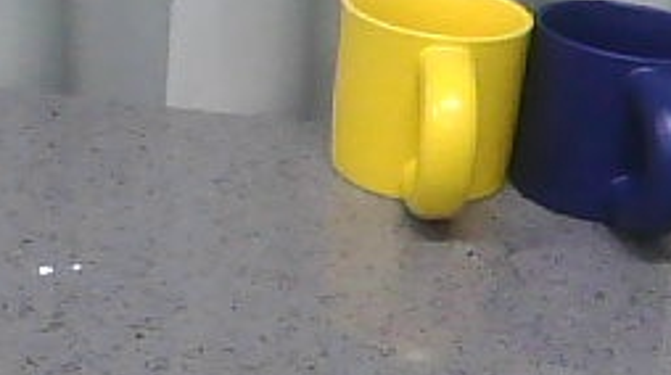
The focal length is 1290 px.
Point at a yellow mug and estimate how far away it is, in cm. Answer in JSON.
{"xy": [431, 46], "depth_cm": 55.8}
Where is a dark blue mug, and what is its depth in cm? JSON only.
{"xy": [619, 77], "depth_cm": 56.4}
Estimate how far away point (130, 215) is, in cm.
54.9
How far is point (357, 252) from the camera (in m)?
0.546
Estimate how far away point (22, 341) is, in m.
0.454
